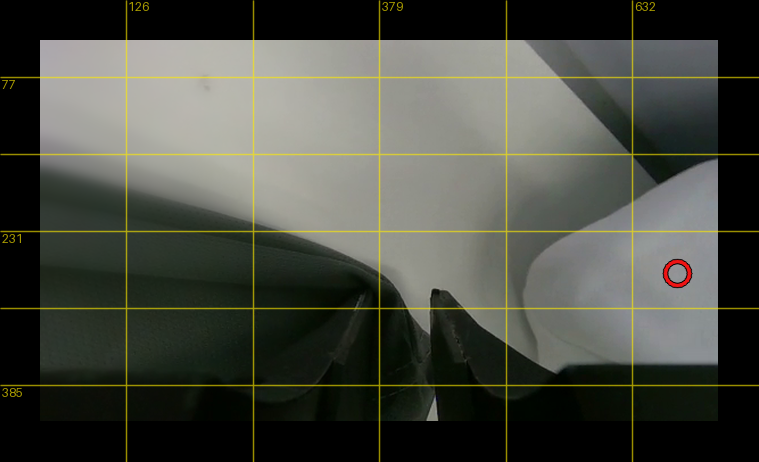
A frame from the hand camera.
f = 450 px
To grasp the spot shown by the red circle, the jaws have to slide right.
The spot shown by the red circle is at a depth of 5.7 in.
